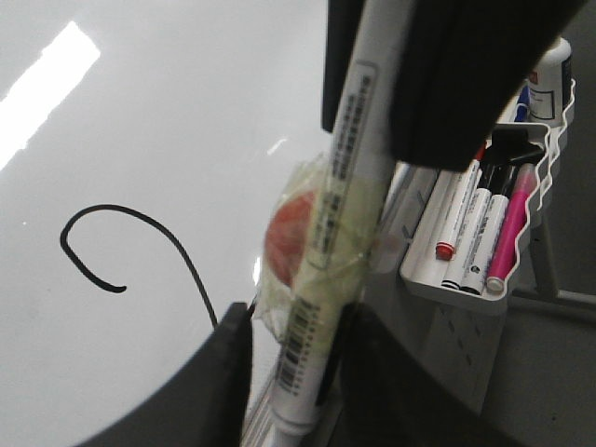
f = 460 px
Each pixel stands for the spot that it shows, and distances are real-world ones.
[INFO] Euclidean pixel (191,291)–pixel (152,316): 2.1 cm
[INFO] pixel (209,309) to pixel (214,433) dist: 16.0 cm
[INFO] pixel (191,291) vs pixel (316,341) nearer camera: pixel (316,341)
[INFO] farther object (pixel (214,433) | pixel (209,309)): pixel (209,309)
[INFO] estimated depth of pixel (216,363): 8.2 cm
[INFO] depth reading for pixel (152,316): 21.1 cm
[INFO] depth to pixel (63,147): 22.4 cm
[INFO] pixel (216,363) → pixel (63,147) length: 18.1 cm
